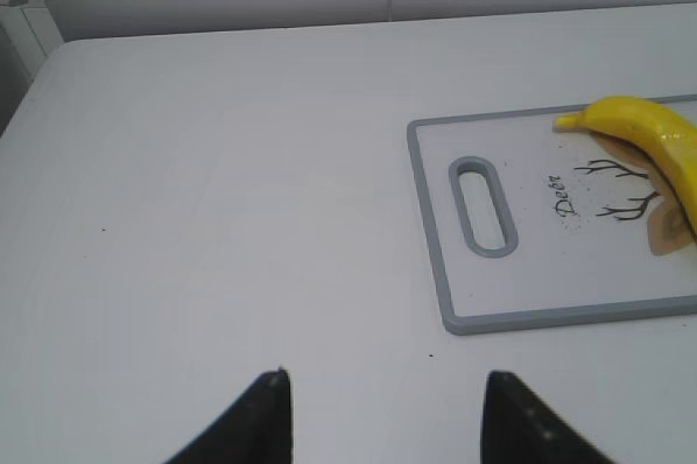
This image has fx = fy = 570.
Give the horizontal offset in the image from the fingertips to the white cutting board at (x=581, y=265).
right 14.4cm
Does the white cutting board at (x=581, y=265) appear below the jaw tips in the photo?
no
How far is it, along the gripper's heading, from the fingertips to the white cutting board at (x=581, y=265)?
28.9cm
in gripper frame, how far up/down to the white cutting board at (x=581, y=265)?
down 7.4cm
